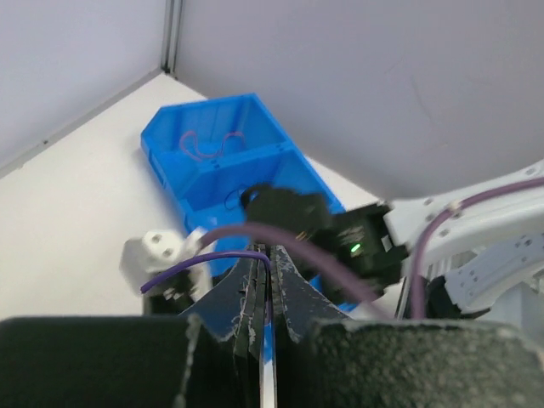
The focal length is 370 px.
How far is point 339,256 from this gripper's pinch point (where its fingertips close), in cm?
19.6

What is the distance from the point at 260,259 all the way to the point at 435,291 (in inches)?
22.34

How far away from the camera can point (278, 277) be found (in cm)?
10.4

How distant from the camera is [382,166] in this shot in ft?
2.801

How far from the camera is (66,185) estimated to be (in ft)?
2.051

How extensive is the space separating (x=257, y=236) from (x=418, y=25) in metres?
0.560

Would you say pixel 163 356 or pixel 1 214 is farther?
pixel 1 214

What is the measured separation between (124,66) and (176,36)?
15.6 cm

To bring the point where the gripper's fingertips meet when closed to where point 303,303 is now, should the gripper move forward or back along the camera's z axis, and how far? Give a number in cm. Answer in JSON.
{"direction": "back", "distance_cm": 6.4}

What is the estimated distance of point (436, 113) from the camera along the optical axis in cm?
72.7

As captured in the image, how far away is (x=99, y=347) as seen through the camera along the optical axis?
0.104 ft

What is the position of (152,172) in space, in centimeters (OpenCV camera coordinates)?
(-22.5, -6.0, 69.4)

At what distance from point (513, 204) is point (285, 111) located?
0.622 meters

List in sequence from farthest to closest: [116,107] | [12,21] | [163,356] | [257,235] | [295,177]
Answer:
[116,107] > [295,177] > [12,21] > [257,235] > [163,356]

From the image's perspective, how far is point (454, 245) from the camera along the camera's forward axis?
32.4 cm

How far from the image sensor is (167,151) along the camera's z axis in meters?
0.733

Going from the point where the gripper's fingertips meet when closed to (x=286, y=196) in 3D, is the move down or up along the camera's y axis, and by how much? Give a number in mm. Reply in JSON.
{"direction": "up", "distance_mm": 26}

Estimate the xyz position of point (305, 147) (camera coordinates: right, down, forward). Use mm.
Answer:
(82, -139, 911)

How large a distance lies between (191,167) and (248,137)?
0.456 ft

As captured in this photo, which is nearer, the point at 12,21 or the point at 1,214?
the point at 12,21

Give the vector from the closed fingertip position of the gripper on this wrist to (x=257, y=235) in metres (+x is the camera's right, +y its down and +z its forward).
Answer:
(-0.010, 0.005, 0.136)

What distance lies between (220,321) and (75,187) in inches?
25.45

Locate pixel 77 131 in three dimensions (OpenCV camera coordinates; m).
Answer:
(-0.370, -0.138, 0.700)

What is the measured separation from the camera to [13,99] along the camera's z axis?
57.7 cm

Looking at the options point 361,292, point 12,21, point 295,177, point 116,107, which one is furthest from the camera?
point 116,107

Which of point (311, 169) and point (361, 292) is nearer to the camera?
point (361, 292)

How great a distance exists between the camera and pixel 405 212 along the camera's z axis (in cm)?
33.3
